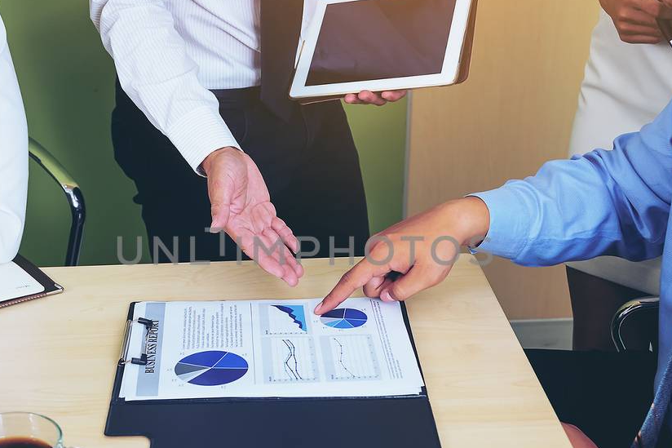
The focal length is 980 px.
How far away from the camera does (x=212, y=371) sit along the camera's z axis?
1.22 metres

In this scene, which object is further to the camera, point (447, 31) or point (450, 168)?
point (450, 168)

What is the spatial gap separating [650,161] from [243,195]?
0.63 m

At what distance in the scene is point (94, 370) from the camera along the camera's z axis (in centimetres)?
124

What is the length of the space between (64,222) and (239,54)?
47.0 inches

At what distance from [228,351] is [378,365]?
196 mm

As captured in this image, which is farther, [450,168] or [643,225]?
[450,168]

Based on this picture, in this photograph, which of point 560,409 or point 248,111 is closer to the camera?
point 560,409

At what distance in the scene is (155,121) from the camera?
1640mm

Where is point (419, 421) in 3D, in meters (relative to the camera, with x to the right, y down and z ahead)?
(0.10, 0.23, 1.13)

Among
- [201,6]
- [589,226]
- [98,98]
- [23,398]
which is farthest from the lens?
[98,98]

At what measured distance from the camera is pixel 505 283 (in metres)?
2.99

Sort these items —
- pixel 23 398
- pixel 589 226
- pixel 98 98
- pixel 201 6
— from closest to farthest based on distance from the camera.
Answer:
pixel 23 398 < pixel 589 226 < pixel 201 6 < pixel 98 98

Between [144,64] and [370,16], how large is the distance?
1.35ft

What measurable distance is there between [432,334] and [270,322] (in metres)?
0.22

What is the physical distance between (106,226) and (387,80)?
4.76 feet

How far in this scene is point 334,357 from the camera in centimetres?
125

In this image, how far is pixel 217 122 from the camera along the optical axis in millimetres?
1603

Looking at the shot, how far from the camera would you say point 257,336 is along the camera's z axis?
131cm

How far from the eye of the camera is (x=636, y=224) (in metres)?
1.57

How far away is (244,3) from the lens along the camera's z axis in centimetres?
190

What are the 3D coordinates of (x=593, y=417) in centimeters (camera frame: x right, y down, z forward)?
(41, 31, 157)

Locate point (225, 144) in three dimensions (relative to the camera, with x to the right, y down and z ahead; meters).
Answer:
(-0.18, -0.13, 1.59)
